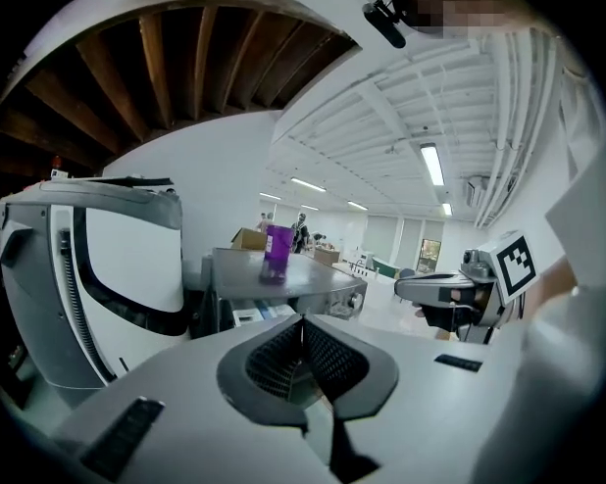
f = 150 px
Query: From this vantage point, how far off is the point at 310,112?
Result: That's 1.386 m.
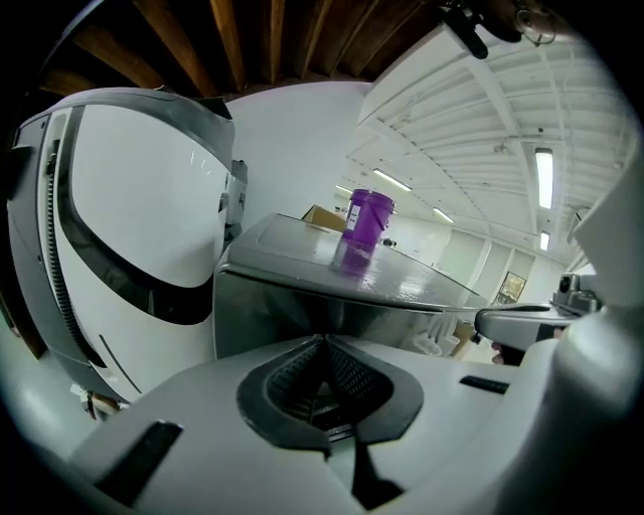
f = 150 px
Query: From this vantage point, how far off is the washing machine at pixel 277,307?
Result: That's 0.097 m.
